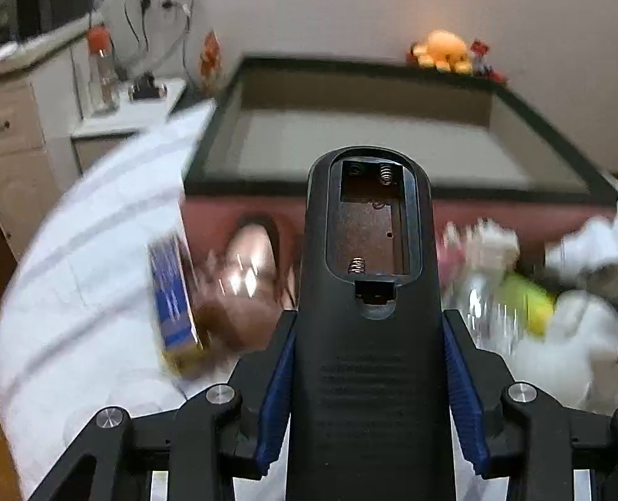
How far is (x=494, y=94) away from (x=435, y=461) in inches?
15.74

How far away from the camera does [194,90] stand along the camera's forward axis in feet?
3.93

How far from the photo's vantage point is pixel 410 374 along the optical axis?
8.7cm

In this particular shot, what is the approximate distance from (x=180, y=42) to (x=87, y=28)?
1.112 feet

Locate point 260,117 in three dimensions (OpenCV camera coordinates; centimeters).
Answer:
(-5.0, -12.8, 35.8)

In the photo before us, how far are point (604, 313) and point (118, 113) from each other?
47.04 inches

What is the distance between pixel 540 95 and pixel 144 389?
1793mm

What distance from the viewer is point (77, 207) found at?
0.25 meters

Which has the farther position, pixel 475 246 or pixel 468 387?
pixel 475 246

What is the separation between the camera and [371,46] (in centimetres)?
121.1

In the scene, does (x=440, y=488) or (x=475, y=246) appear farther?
(x=475, y=246)

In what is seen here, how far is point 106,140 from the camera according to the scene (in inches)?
37.26

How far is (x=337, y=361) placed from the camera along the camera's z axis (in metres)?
0.09

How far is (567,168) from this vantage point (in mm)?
250

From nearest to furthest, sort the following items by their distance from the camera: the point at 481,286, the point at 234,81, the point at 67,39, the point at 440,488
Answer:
the point at 440,488, the point at 481,286, the point at 234,81, the point at 67,39

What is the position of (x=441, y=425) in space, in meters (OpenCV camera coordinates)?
(0.030, 0.042, 0.080)

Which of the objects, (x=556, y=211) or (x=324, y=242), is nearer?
(x=324, y=242)

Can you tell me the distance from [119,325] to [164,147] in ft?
0.61

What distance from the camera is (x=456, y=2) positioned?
3.602 ft

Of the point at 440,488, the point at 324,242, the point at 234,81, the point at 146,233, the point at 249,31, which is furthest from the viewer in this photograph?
the point at 249,31

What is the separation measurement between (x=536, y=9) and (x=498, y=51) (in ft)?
0.84

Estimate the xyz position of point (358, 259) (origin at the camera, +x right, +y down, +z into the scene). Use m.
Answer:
(0.014, 0.003, 0.110)

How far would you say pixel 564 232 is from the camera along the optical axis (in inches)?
8.52
